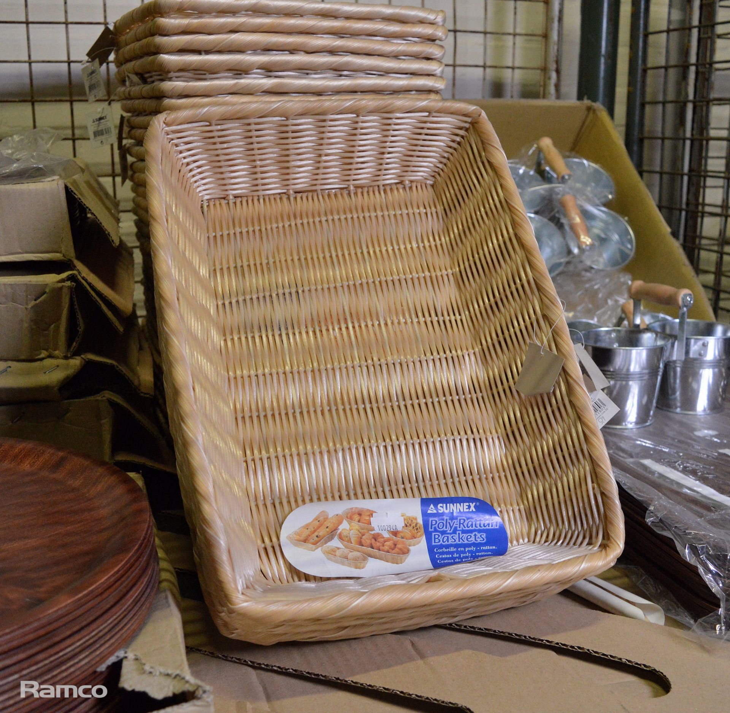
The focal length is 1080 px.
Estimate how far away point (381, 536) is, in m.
0.85
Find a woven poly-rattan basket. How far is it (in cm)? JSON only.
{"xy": [364, 357], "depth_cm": 93.9}
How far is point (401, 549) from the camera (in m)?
0.85
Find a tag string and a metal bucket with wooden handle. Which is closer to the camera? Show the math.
Tag string: pixel (550, 329), depth ≈ 88.5 cm
Metal bucket with wooden handle: pixel (629, 370), depth ≈ 104.3 cm
Comparison: 88.5 < 104.3
Answer: tag string
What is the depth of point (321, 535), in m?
0.85
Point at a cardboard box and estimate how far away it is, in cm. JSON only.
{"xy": [613, 158], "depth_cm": 143.2}
